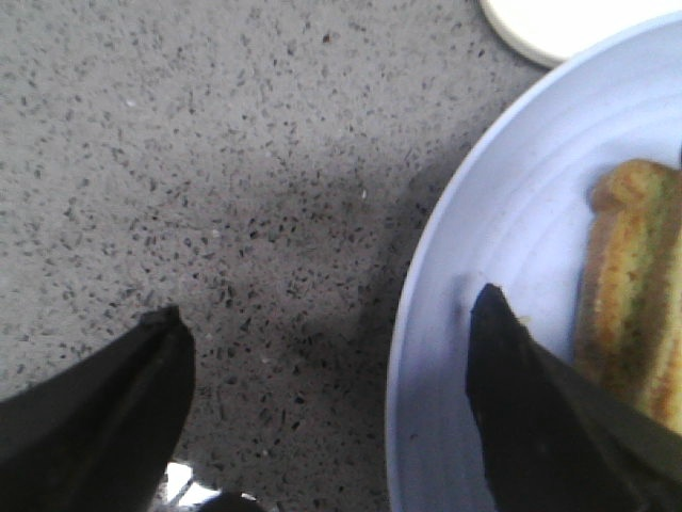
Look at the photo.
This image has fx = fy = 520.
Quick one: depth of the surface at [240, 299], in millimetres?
155
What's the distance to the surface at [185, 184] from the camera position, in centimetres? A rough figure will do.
16
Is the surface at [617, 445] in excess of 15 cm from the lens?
No.
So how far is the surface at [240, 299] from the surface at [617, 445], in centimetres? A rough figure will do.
11
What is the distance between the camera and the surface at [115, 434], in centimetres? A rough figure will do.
8
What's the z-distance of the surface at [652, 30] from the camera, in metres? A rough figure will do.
0.14
